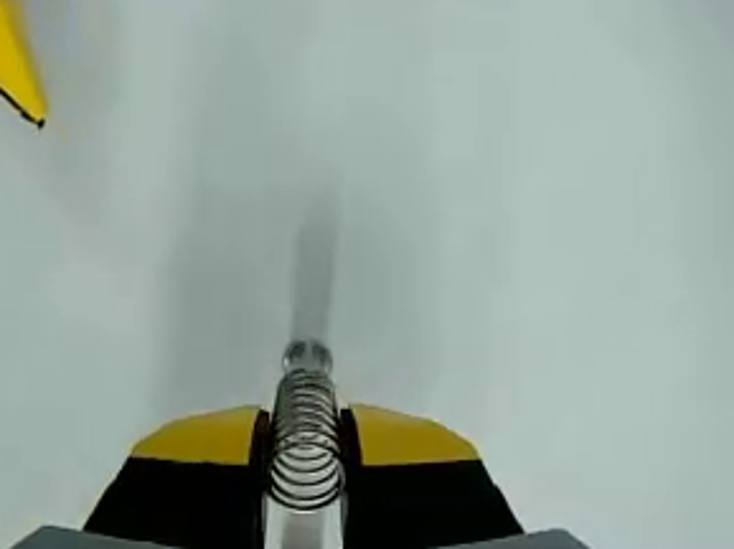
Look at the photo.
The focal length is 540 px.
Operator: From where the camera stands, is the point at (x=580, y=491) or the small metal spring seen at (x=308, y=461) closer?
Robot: The small metal spring seen at (x=308, y=461)
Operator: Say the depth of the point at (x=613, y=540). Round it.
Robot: 20 centimetres
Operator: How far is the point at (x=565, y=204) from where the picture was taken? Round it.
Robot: 19 centimetres
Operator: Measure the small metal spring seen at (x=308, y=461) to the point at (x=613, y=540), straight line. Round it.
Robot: 18 centimetres
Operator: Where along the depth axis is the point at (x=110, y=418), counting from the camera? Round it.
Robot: 18 centimetres
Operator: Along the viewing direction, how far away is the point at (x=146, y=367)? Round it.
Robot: 18 centimetres
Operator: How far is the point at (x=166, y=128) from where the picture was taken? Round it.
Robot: 18 centimetres
